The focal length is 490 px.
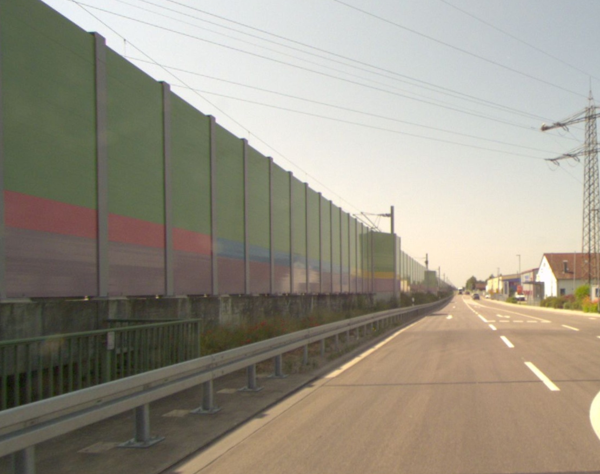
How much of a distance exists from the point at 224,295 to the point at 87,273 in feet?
15.8

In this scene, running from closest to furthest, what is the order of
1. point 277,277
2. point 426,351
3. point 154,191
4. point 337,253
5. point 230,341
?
point 230,341, point 154,191, point 426,351, point 277,277, point 337,253

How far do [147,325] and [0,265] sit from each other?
2.88 metres

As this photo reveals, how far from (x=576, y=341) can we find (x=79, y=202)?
39.0ft

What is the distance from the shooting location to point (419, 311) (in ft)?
124

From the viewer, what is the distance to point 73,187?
982 cm

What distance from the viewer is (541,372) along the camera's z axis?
26.4 ft

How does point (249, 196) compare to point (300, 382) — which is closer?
point (300, 382)

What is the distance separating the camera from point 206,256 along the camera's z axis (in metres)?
13.7

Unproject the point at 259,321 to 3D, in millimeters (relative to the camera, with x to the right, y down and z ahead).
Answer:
(-967, 2370, 14538)

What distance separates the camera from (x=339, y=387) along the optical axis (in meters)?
8.57

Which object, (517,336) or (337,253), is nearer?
(517,336)

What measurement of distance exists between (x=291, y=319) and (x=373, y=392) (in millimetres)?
8511

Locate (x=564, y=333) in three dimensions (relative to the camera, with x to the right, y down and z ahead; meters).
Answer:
(8.69, 3.12, 14.58)

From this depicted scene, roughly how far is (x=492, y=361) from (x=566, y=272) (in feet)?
228

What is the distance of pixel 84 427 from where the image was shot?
477cm

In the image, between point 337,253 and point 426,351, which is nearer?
point 426,351

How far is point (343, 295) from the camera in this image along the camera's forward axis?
84.6 ft

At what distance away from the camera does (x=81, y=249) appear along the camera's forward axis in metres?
9.86

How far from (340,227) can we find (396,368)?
56.1ft

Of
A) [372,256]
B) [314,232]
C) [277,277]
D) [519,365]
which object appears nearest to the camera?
[519,365]

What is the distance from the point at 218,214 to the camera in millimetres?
14437

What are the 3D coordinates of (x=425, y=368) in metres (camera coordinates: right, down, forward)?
(2.60, 2.76, 9.92)
